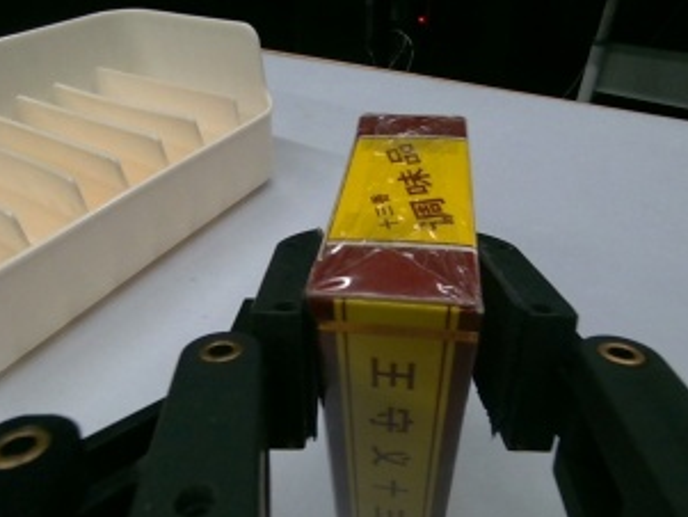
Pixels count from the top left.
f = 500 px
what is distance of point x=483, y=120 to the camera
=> around 39.2 cm
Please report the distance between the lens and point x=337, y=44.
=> around 152.4 cm
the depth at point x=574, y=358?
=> around 7.2 cm
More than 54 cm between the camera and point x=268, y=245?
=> no
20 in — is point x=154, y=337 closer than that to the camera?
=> yes
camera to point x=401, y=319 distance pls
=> around 7.4 cm
